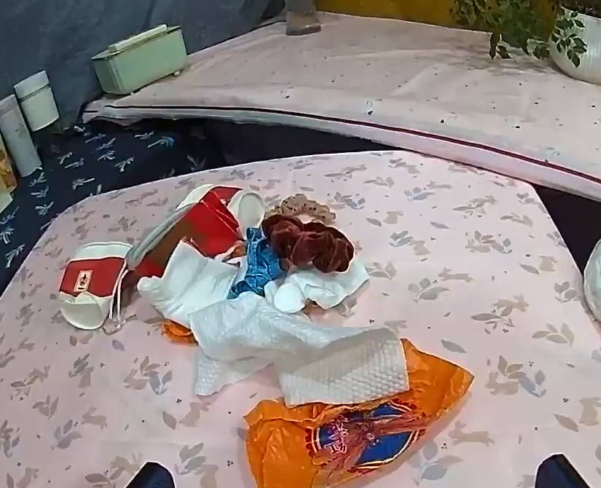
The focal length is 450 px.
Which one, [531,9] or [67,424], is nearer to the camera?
[67,424]

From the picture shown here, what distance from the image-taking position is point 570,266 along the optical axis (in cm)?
35.9

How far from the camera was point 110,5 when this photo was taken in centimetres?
91.8

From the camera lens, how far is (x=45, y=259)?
1.790 feet

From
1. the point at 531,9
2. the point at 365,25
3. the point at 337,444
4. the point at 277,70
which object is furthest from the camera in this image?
the point at 365,25

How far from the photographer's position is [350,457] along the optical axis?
249 millimetres

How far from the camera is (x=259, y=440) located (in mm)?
251

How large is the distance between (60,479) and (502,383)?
1.130ft

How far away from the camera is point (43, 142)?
93.7 cm

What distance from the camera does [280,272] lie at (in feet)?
1.20

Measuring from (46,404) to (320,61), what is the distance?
780 millimetres

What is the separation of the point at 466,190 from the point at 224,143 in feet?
1.98

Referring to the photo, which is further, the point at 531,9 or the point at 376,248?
the point at 531,9

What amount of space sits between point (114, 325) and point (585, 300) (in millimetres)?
428

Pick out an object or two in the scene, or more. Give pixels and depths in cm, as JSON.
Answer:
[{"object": "orange wrapper", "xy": [350, 433], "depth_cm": 26.8}]

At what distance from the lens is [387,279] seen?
385 mm

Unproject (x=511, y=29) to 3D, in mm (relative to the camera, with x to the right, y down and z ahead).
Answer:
(343, -391, 655)

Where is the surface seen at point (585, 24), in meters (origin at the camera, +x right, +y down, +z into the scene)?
(0.481, -0.426, 0.617)
